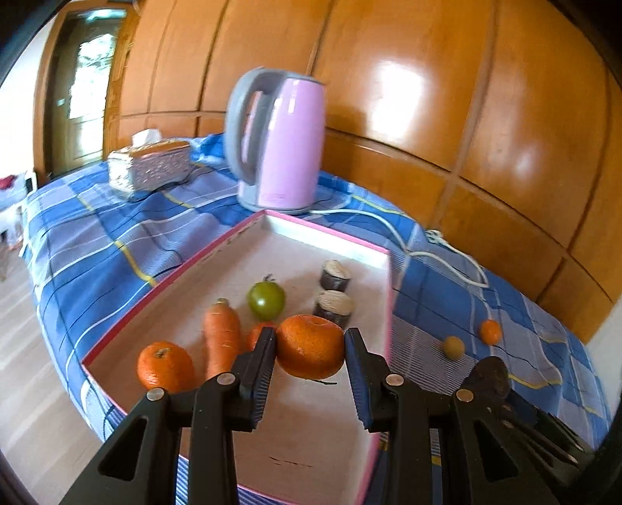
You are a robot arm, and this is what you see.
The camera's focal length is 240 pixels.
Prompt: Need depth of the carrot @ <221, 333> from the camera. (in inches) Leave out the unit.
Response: 6.1

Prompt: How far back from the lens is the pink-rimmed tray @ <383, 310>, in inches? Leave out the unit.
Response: 9.0

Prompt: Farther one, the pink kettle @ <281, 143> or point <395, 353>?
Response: pink kettle @ <281, 143>

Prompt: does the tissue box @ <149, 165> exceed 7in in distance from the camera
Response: Yes.

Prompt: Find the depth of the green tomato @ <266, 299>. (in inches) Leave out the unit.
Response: 7.7

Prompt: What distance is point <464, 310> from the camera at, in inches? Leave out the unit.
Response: 12.0

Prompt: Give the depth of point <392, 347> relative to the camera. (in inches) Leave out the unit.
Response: 8.8

